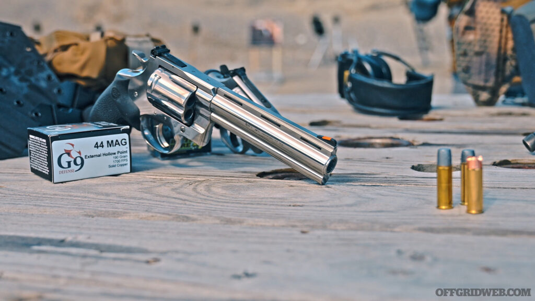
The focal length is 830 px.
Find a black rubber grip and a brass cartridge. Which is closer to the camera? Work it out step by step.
Black rubber grip: pixel (116, 105), depth ≈ 82.3 cm
Brass cartridge: pixel (444, 179), depth ≈ 63.4 cm
Compare the depths: 63.4 < 82.3
Closer to the camera: brass cartridge
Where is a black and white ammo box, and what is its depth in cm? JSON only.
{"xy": [79, 151], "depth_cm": 75.9}
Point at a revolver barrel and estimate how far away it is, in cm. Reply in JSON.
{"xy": [275, 135], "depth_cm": 71.7}
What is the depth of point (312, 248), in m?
0.571
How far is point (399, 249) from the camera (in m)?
0.566
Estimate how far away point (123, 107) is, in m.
0.821
